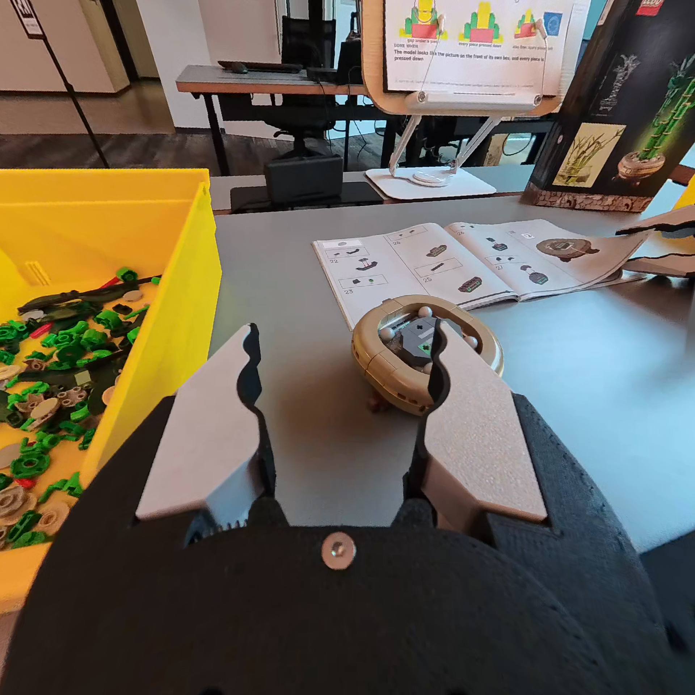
[request] the open booklet near (413,263) further from lens than the spot at pixel (673,177)
[reply] no
[request] what depth is the grey bench near (564,357) at
Reply in plain English.
[reply] It's about 26.5 cm away.
[request] Judging from the image, how far is the open booklet near (413,263) from the grey bench near (564,357)? Reply in plain English.
[reply] ~18.8 cm
[request] Say the depth of the tan lego pot near (398,372). Reply in plain English.
[reply] Somewhere near 17.6 cm.
[request] More than 20 cm between the camera and the spot at pixel (609,144)?
[reply] yes
